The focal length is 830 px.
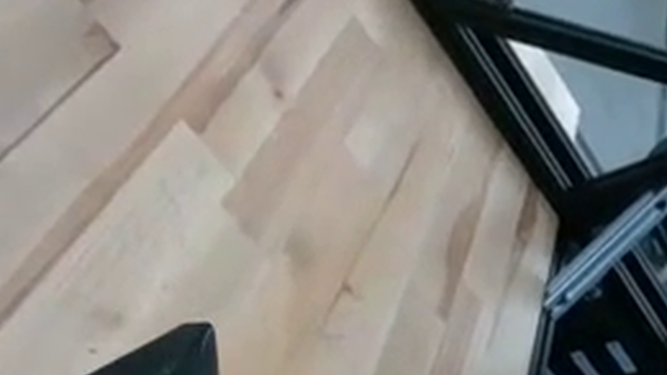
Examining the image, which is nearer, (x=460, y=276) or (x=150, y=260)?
(x=150, y=260)

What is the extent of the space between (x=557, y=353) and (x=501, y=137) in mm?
256

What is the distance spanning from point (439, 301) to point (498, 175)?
0.535ft

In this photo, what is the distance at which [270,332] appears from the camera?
424 millimetres

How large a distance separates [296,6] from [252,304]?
0.685 ft

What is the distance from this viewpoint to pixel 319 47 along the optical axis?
53.8 cm

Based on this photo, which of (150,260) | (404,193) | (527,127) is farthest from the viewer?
(527,127)

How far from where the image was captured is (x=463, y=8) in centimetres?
64.4

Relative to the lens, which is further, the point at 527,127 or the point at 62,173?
the point at 527,127

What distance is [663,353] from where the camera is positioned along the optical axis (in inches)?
30.89

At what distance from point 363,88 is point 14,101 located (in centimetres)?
25.7

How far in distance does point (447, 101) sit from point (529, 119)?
0.118 meters

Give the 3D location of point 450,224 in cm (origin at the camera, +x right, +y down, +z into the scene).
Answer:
(8.5, 2.7, 59.0)

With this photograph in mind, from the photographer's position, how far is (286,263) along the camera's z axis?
0.449 meters

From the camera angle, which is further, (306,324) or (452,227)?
(452,227)

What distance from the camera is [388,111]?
0.576 meters

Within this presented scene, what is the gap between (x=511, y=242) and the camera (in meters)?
0.654

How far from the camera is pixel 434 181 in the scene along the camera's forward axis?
1.951 ft

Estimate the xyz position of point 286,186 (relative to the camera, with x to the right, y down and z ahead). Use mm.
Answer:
(-25, 0, 470)

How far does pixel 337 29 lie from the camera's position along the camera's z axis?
56.1 centimetres

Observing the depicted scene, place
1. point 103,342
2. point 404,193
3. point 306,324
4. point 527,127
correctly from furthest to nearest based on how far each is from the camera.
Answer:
1. point 527,127
2. point 404,193
3. point 306,324
4. point 103,342

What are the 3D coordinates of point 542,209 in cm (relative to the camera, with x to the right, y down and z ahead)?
(18.5, 1.9, 71.7)

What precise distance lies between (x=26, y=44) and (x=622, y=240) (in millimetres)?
491
